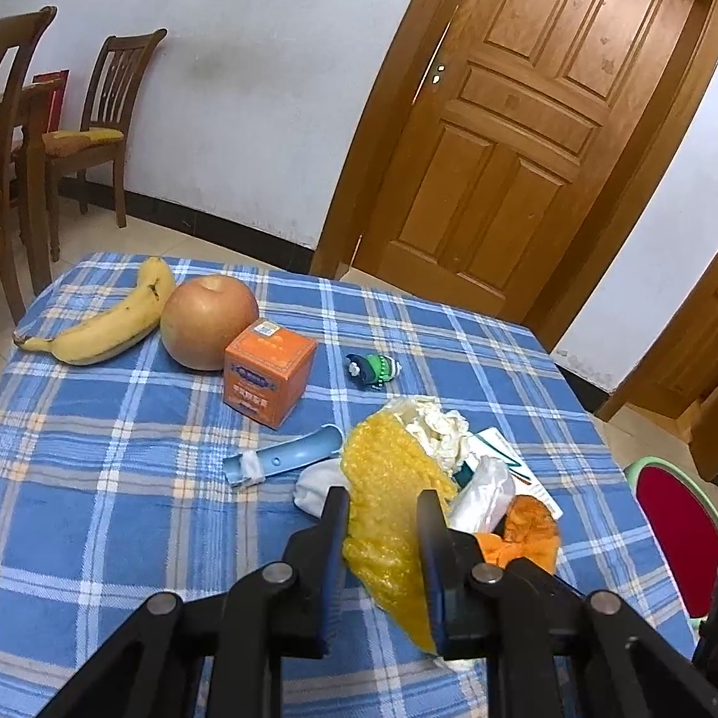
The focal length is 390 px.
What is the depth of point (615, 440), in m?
1.455
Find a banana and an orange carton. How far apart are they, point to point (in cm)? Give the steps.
Banana: pixel (113, 330), depth ≈ 21.3 cm
Orange carton: pixel (267, 362), depth ≈ 21.7 cm
Offset in the image plane ≈ 12.0 cm
Depth offset = 21.7 − 21.3 = 0.4 cm
Total distance = √(offset in the image plane² + depth offset²) = √(12.0² + 0.4²) = 12.0 cm
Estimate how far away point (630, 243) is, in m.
1.058
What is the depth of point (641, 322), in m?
1.222
